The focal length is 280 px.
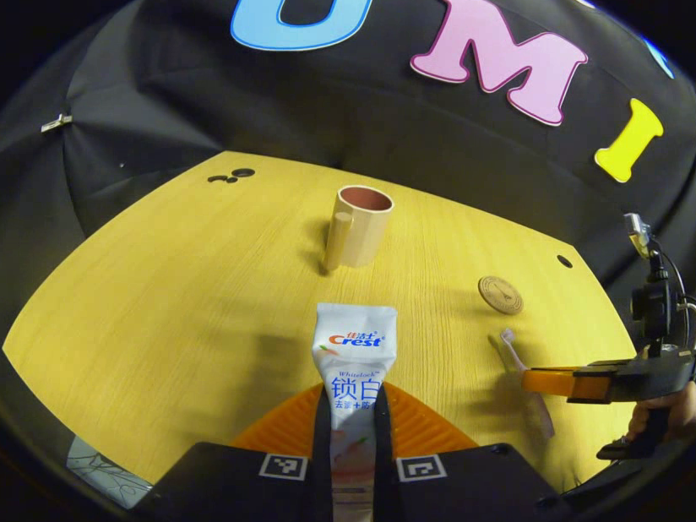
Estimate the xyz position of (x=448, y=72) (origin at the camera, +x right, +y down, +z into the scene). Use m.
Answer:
(0.189, -0.420, 0.377)

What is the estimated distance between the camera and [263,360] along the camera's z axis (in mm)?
244

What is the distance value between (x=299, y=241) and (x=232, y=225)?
116mm

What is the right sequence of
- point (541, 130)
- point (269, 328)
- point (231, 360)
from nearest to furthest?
point (231, 360) → point (269, 328) → point (541, 130)

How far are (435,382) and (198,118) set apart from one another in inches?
30.98

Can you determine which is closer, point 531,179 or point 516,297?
point 516,297

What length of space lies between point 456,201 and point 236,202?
1.689 feet

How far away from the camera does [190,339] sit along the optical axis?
9.44 inches

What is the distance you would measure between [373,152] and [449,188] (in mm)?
210

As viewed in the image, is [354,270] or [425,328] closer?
[425,328]

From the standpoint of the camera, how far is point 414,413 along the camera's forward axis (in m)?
0.099

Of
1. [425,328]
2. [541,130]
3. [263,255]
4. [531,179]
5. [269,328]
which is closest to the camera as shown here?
[269,328]

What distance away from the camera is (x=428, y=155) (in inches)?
21.70

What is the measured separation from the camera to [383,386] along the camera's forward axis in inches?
4.82

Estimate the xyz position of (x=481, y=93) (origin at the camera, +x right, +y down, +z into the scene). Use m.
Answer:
(0.262, -0.387, 0.397)

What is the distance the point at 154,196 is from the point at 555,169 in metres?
0.891

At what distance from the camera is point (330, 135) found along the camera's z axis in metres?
0.557

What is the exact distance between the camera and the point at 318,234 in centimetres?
42.7

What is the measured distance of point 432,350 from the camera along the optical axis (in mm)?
292

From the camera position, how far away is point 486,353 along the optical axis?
297mm

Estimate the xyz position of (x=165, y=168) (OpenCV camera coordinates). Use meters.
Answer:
(-0.505, -0.293, 0.583)

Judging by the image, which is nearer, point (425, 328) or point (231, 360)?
point (231, 360)

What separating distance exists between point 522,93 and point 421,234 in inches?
16.47
